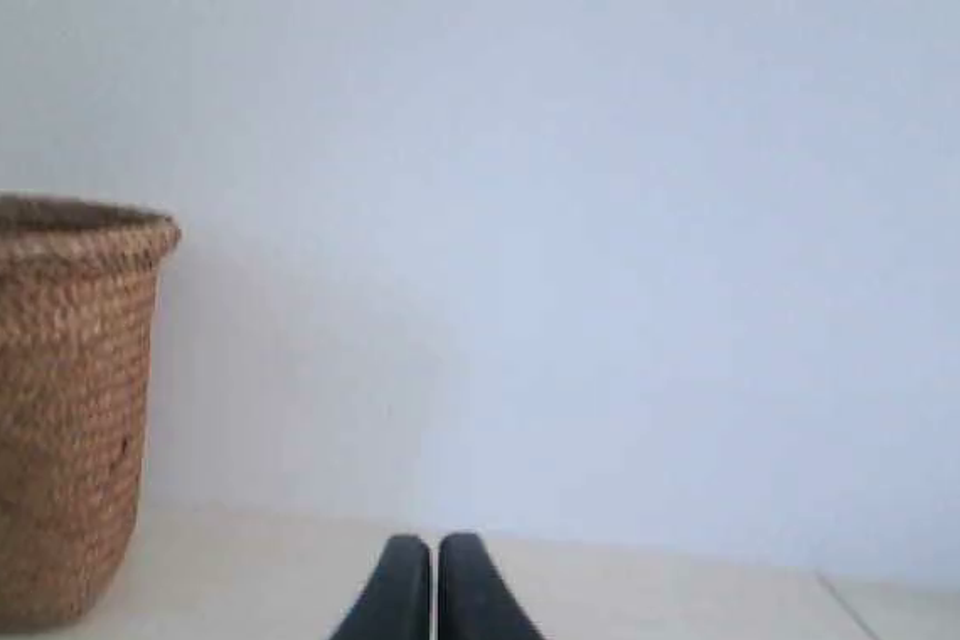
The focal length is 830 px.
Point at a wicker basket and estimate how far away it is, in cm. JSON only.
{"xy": [31, 287], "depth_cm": 44.1}
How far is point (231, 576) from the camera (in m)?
0.60
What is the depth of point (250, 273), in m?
0.64
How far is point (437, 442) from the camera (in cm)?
68.5
